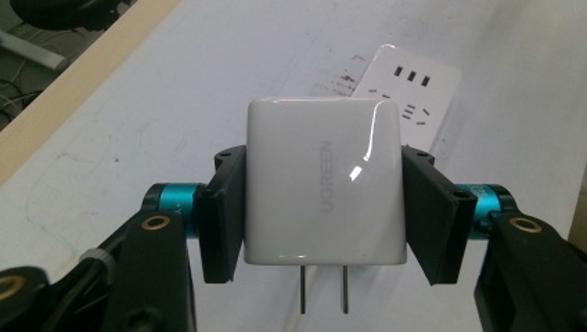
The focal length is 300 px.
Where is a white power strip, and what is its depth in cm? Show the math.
Position in the image: (406, 78)
Edge pixels: (363, 77), (444, 113)
Span in pixels = sqrt((444 - 363)^2 + (113 - 77)^2) = 89 px
Real span: about 8.3 cm
Depth = focal length * real span / span in pixels = 300 * 8.3 / 89 = 28.0 cm
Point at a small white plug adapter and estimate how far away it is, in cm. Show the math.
Position in the image: (324, 190)
Edge pixels: (247, 181), (402, 181)
Span in pixels = 402 - 247 = 155 px
Real span: about 4.7 cm
Depth = focal length * real span / span in pixels = 300 * 4.7 / 155 = 9.1 cm
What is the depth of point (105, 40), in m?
0.394
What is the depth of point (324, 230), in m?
0.090
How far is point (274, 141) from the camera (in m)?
0.093
